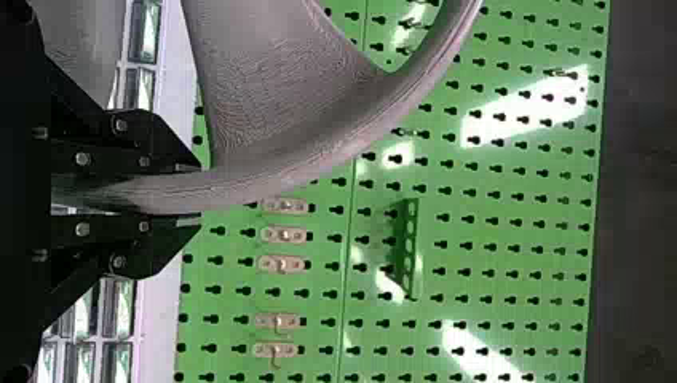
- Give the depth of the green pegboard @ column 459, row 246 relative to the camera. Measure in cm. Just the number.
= 64.2
